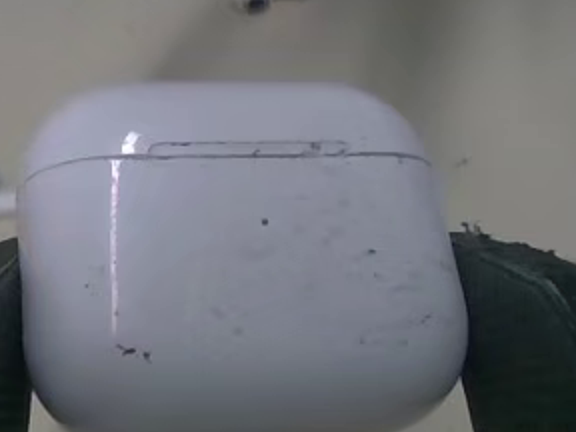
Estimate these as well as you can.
the case at pixel (235, 265) to the spot at (365, 203) straight line: 1.7 centimetres
distance between the spot at (503, 369) and the spot at (417, 329): 1.0 centimetres
the case at pixel (235, 265) depth estimate: 8.1 centimetres
distance between the spot at (327, 125) and the spot at (55, 307): 3.7 centimetres
sensor-to-spot at (365, 203) distance: 8.7 centimetres
depth at the spot at (503, 369): 8.4 centimetres
the spot at (417, 329) z distance from camera: 8.3 centimetres
estimated 3D distance, the spot at (231, 165) to the spot at (173, 275): 1.5 centimetres
